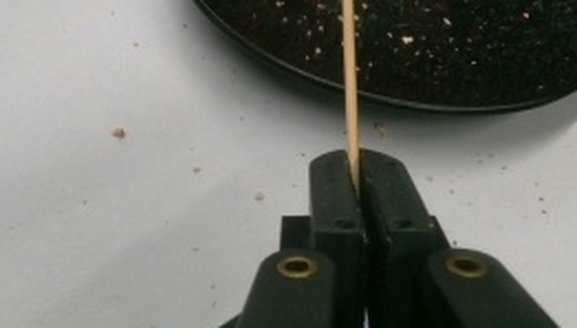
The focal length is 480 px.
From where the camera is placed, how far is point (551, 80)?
0.18 m

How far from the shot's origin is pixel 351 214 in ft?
0.27

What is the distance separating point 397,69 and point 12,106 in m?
0.15

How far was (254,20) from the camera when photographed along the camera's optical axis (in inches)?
7.49

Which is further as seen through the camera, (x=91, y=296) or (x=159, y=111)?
(x=159, y=111)

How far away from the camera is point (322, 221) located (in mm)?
80

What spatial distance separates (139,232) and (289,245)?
0.269ft

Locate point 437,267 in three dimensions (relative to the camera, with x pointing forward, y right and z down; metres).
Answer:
(0.069, 0.022, 0.015)

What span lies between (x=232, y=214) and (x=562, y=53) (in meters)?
0.15

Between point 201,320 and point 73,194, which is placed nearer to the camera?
point 201,320

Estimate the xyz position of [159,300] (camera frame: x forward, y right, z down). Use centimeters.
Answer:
(14.0, -3.8, 4.0)

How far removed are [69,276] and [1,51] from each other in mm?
106

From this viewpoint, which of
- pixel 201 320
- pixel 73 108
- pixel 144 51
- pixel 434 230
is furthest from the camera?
pixel 144 51

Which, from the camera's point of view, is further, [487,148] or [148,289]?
[487,148]

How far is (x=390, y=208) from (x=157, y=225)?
0.311 feet

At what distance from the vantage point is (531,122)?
0.20 meters

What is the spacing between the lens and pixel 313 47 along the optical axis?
0.19 m

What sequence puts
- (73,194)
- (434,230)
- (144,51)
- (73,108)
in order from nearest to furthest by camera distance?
(434,230) < (73,194) < (73,108) < (144,51)

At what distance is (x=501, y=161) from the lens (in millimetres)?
183

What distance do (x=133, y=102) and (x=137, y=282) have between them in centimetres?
7.3

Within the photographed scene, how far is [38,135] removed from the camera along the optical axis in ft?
0.56

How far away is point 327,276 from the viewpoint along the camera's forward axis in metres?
0.07

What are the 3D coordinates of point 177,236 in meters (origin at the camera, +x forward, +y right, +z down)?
(0.153, -0.035, 0.023)
